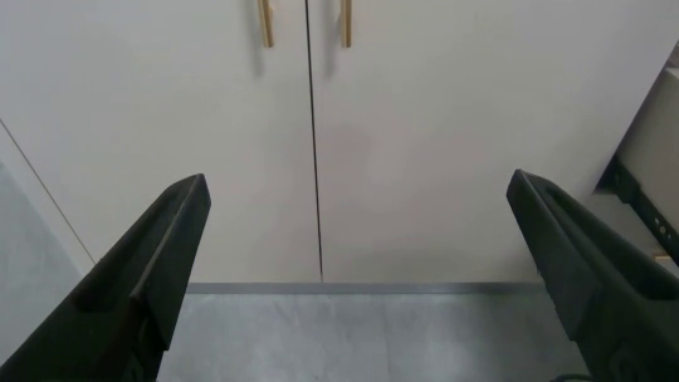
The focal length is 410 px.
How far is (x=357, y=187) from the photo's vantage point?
57.9cm

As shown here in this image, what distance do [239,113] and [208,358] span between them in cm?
47.4

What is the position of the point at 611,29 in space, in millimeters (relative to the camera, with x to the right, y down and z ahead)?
(286, -170, 442)

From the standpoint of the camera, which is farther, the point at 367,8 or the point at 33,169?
the point at 33,169

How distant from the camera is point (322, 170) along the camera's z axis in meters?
0.56

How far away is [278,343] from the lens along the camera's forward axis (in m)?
0.75

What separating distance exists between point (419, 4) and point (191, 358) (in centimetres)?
67.5

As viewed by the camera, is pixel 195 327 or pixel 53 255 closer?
pixel 53 255

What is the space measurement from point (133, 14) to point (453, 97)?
356mm

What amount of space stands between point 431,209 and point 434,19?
27.6 centimetres

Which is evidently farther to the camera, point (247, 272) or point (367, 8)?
point (247, 272)

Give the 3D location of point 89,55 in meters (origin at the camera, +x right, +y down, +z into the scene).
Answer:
(-0.273, -0.148, 0.445)

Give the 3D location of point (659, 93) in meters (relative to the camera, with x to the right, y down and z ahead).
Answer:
(0.385, -0.117, 0.504)

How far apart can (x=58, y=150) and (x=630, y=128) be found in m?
0.76

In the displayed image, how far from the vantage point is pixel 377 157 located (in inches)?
21.45

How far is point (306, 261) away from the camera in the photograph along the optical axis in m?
0.68

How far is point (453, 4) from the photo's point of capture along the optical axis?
41.9cm

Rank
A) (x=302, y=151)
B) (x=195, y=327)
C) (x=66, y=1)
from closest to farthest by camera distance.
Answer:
1. (x=66, y=1)
2. (x=302, y=151)
3. (x=195, y=327)

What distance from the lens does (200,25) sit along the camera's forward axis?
1.394 feet

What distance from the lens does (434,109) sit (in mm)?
500

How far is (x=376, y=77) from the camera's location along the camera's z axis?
1.540ft

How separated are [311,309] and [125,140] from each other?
0.46 meters

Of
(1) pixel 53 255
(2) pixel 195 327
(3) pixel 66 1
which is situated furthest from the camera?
(2) pixel 195 327
